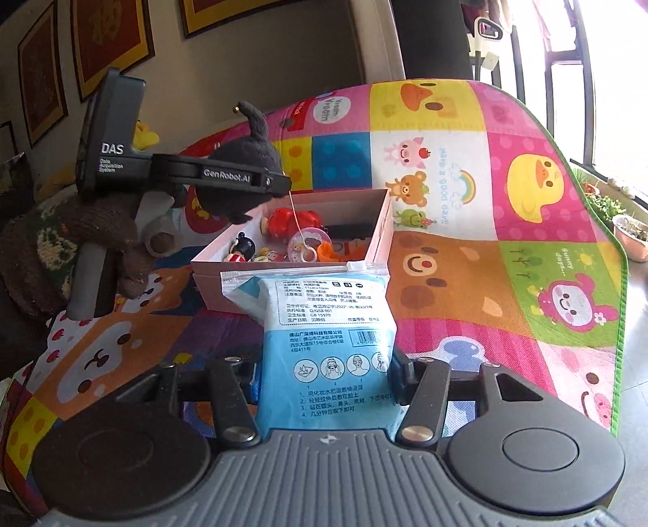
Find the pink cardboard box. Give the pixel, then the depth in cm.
376,239, 29.6 cm

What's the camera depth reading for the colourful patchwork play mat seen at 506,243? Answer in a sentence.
Seen from the camera, the colourful patchwork play mat seen at 506,243 lies at a depth of 40.3 cm.

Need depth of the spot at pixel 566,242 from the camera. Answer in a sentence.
The spot at pixel 566,242 appears at a camera distance of 37.2 cm.

